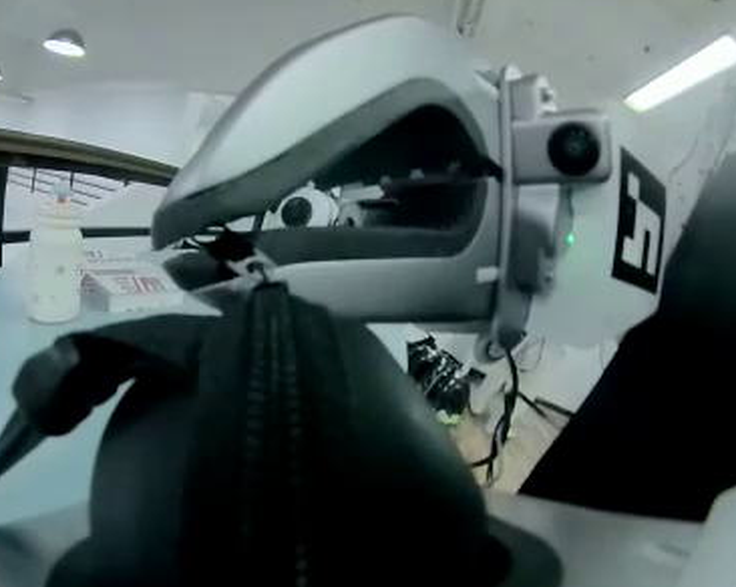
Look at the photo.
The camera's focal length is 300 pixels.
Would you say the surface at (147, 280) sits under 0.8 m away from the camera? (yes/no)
Yes
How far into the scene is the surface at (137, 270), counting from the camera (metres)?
0.508
